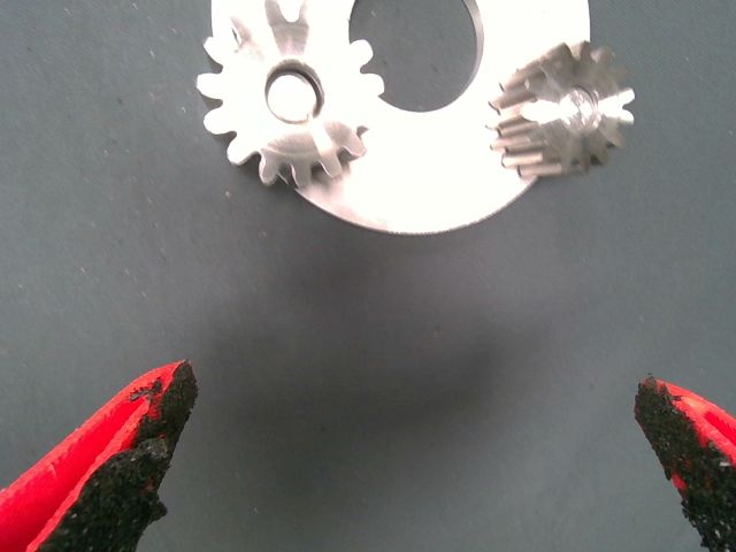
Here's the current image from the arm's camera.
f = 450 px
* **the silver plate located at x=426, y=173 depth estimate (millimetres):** 165
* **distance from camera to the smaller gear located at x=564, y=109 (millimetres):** 138
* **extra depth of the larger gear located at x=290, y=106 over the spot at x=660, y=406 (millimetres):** 52
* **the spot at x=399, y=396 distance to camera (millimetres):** 187
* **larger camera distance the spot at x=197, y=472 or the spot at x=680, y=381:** spot at x=680, y=381
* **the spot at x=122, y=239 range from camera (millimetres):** 151
